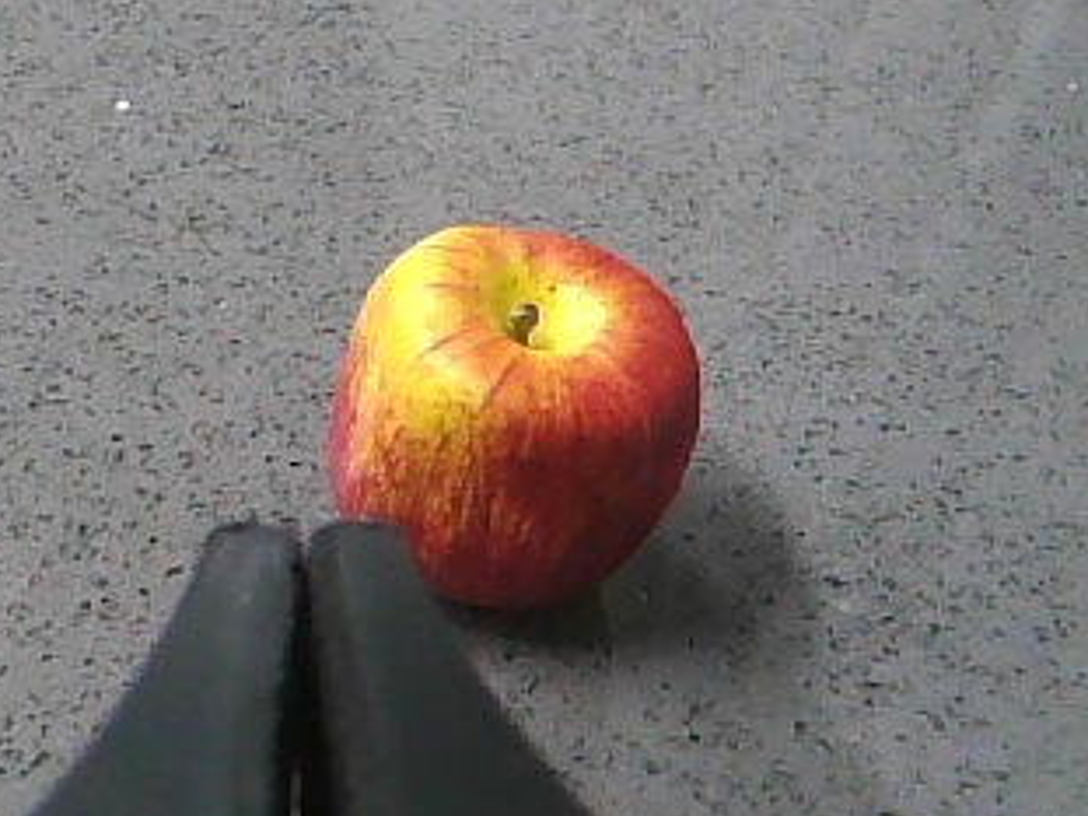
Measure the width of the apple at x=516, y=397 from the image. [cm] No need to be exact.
Just about 7 centimeters.
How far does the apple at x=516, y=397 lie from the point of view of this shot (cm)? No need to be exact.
I'd say 31 centimeters.
